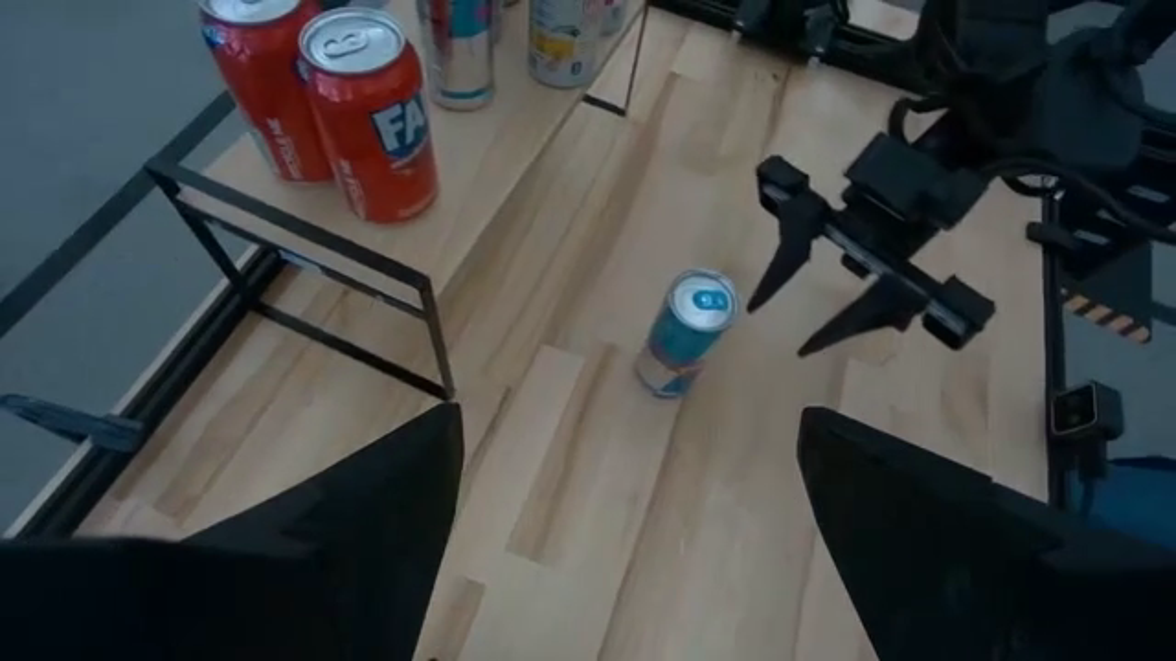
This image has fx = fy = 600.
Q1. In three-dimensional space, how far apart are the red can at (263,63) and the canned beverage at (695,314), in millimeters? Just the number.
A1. 301

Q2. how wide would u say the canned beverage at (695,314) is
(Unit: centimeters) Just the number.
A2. 4.3

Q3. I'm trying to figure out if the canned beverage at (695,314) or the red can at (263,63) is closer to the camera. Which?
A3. red can

